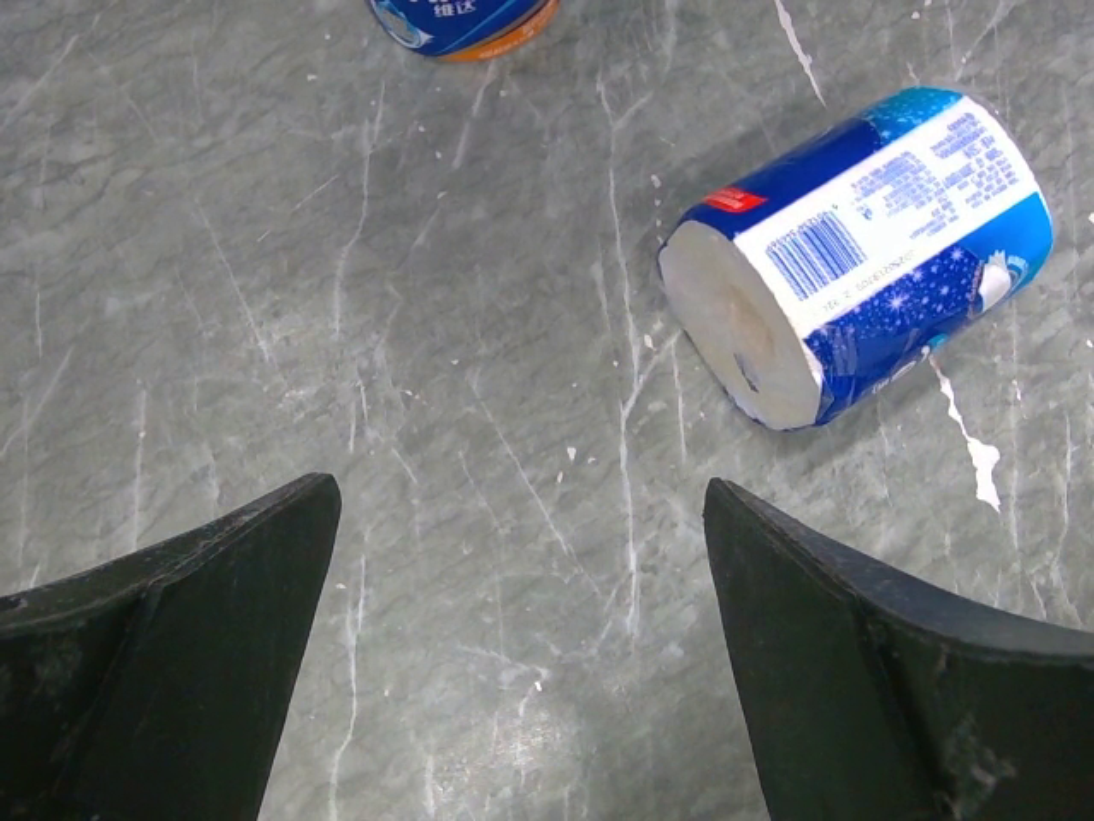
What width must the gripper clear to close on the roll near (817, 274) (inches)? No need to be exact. 4in
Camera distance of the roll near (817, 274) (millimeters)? 233mm
